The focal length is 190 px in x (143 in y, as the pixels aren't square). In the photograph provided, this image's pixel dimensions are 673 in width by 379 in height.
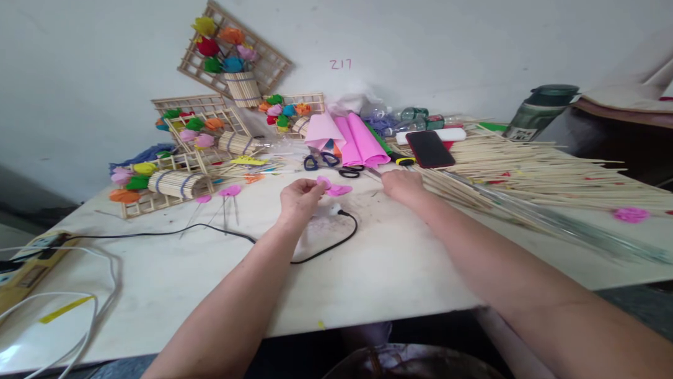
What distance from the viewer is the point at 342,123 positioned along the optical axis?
23.29 inches

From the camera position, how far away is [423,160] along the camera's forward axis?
1.618 ft

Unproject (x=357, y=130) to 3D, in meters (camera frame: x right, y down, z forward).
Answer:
(0.059, -0.224, 0.549)

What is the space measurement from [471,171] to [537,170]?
0.404ft

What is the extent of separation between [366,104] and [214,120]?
0.467 m

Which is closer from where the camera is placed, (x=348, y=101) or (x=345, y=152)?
(x=345, y=152)

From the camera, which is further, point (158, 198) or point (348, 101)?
point (348, 101)

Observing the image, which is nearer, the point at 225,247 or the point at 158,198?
the point at 225,247

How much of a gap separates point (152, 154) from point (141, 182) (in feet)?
1.037

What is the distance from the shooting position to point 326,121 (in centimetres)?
52.4

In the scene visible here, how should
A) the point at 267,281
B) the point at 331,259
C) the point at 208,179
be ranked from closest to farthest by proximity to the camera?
the point at 267,281 < the point at 331,259 < the point at 208,179

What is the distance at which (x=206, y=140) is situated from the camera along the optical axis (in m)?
0.487

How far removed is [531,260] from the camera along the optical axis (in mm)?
229

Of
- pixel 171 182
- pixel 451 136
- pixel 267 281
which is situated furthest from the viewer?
pixel 451 136

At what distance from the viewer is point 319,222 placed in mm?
368

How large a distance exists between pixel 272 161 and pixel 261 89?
301 millimetres

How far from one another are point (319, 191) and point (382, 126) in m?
0.432

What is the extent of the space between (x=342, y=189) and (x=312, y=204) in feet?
0.517

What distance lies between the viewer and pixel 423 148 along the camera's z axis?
51.3 cm

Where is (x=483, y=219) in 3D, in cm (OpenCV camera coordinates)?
(25.6, 6.9, 35.9)

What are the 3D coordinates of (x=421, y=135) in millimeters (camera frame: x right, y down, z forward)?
(231, -198, 535)

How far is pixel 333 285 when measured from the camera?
11.00 inches

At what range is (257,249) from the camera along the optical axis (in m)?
0.246
